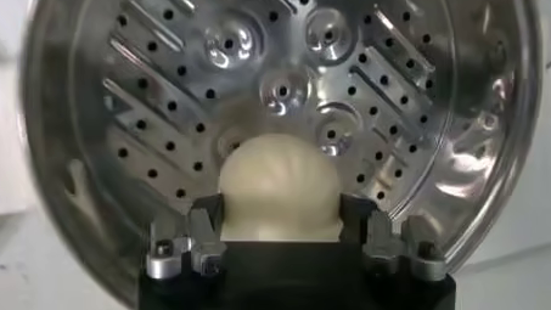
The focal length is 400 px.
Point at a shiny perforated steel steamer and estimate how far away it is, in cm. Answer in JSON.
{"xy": [311, 11], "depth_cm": 27.5}
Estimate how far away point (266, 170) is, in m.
0.231
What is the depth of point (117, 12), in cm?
24.5
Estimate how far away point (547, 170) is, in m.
0.541
